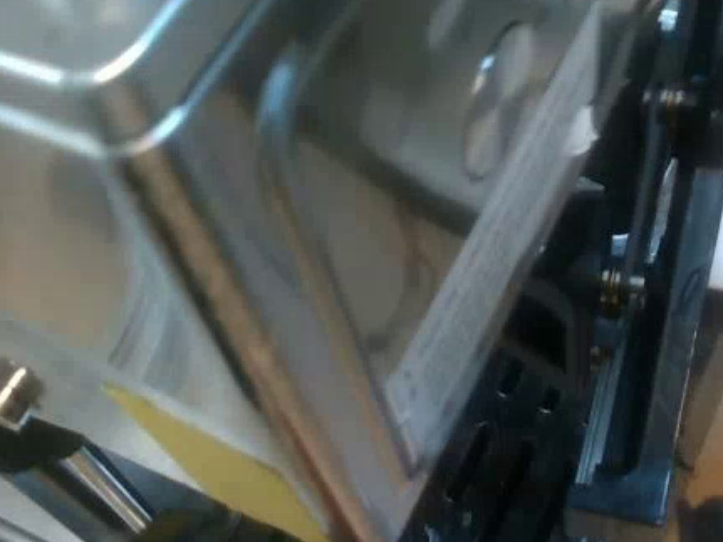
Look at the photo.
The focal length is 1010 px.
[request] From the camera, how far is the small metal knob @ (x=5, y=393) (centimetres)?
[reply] Approx. 16.0 centimetres.
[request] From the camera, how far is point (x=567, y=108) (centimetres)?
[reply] Approx. 15.9 centimetres.
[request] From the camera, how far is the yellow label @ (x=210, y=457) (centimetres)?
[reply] Approx. 13.5 centimetres.
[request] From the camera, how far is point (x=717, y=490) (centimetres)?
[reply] Approx. 36.9 centimetres.
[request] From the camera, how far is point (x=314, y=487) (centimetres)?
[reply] Approx. 12.4 centimetres.
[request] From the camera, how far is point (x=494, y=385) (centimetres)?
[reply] Approx. 34.9 centimetres.
